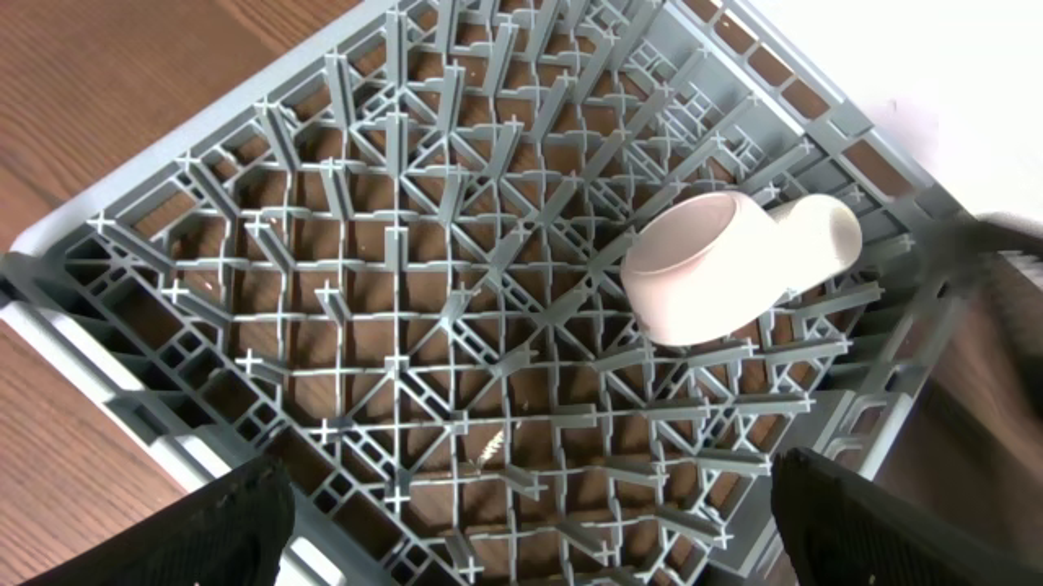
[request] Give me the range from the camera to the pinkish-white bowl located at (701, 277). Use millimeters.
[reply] 333 millimeters.
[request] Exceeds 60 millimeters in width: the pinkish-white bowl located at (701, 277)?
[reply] Yes.
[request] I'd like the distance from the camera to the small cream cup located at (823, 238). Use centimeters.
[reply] 36.5 centimeters.
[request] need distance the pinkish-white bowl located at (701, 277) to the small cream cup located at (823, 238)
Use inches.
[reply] 4.1 inches.
